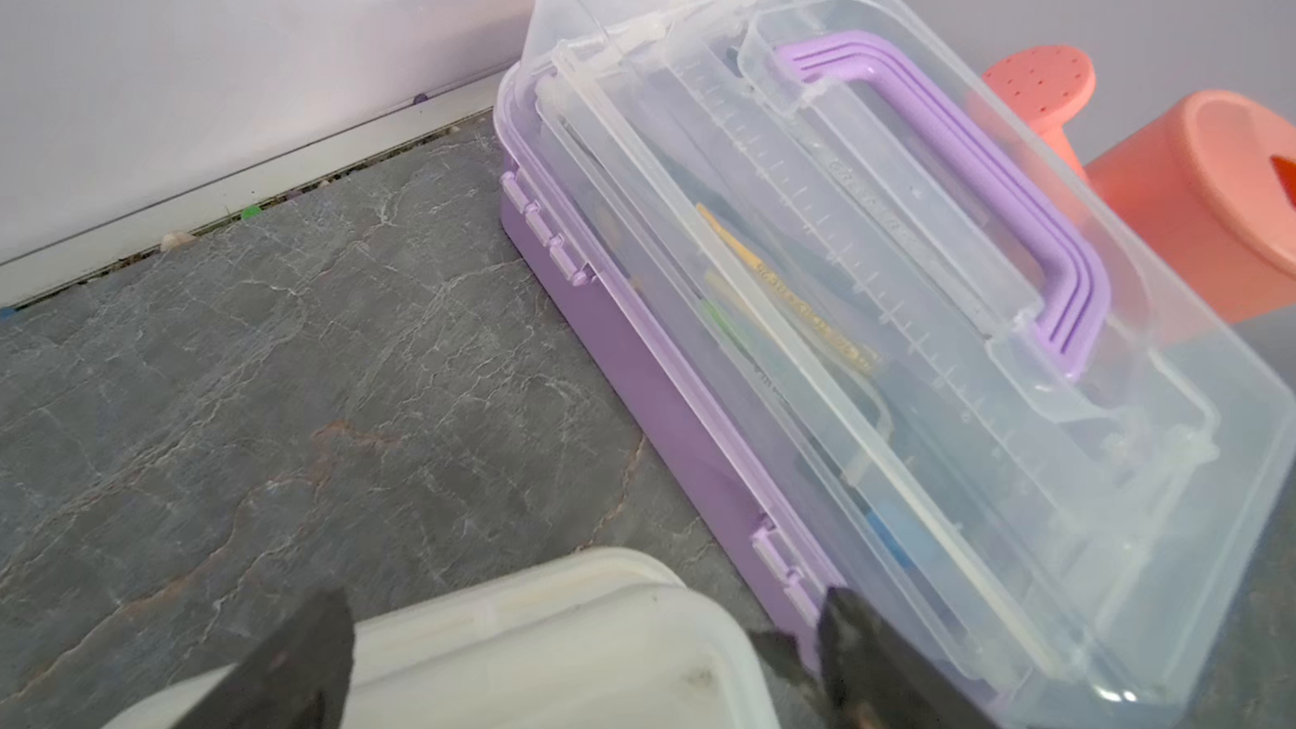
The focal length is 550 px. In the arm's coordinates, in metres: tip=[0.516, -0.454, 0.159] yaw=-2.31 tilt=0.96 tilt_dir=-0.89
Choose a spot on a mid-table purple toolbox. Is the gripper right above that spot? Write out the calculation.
Mid-table purple toolbox: at (953, 412)
Going straight down, the gripper lands at: (558, 621)
Gap right in the image ≈ 0.123 m
Gap up in the image ≈ 0.051 m
Image right, in the arm's axes = (cos(yaw), sin(yaw)) = (cos(-2.31), sin(-2.31)) = (-0.674, -0.739)
Image up, in the arm's axes = (-sin(yaw), cos(yaw)) = (0.739, -0.674)
Move = gap right × image right + gap up × image up = 0.123 × (-0.674, -0.739) + 0.051 × (0.739, -0.674) = (-0.045, -0.125) m
Target = tip + move = (0.516, -0.454) + (-0.045, -0.125) = (0.471, -0.579) m
Length of the move = √((-0.045)² + (-0.125)²) = 0.133 m
Lined up (within 0.02 m)? 0.133 ≥ 0.02, so no
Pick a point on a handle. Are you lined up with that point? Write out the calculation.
Handle: at (850, 56)
Going straight down, the gripper lands at: (558, 621)
Gap right in the image ≈ 0.104 m
Gap up in the image ≈ 0.166 m
Image right, in the arm's axes = (cos(yaw), sin(yaw)) = (cos(-2.31), sin(-2.31)) = (-0.674, -0.739)
Image up, in the arm's axes = (-sin(yaw), cos(yaw)) = (0.739, -0.674)
Move = gap right × image right + gap up × image up = 0.104 × (-0.674, -0.739) + 0.166 × (0.739, -0.674) = (0.053, -0.189) m
Target = tip + move = (0.516, -0.454) + (0.053, -0.189) = (0.569, -0.643) m
Length of the move = √(0.053² + (-0.189)²) = 0.196 m
Lined up (within 0.02 m)? 0.196 ≥ 0.02, so no
